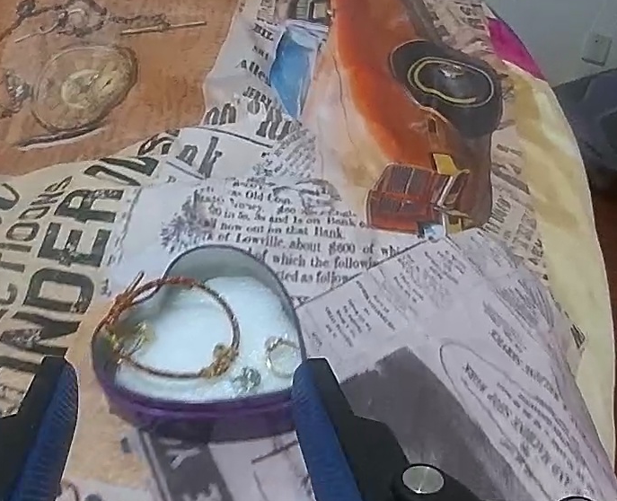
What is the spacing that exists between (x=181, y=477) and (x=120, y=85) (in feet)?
1.48

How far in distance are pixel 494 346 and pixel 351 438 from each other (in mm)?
208

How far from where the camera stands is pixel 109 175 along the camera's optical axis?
367 mm

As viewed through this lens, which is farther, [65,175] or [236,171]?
[236,171]

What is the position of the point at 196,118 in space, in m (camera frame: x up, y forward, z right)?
(0.120, 0.490, -0.100)

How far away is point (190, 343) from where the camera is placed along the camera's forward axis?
252 mm

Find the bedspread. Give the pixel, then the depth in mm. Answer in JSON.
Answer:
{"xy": [52, 218], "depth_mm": 319}

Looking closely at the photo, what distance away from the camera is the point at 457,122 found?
59.3 centimetres

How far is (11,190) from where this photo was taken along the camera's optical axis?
1.269ft

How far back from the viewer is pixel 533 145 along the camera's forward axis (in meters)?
0.58

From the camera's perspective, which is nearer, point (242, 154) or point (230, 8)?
point (242, 154)

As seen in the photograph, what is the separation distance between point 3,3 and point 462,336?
64.4cm

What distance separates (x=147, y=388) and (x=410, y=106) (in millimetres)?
472

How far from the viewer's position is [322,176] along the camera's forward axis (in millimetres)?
455

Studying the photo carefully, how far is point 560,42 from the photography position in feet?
4.62

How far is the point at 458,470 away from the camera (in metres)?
0.22

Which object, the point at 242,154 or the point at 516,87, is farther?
the point at 516,87

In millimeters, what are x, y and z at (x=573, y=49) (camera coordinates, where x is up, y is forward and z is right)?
(559, 1422, 805)
